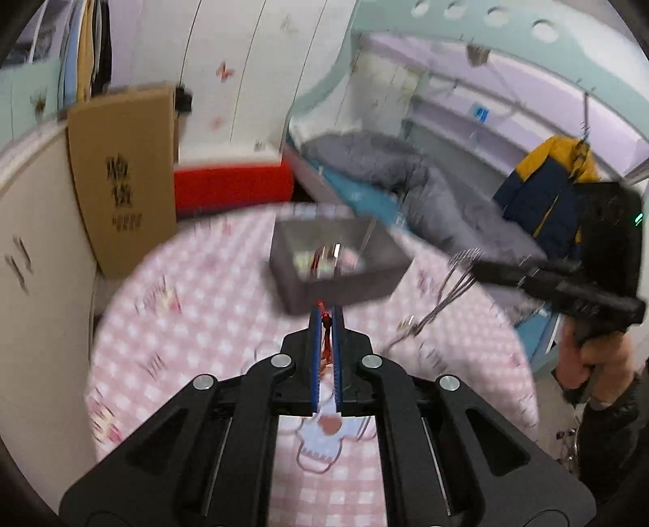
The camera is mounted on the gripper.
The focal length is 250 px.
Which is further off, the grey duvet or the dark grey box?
grey duvet
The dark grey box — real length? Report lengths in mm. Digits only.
161
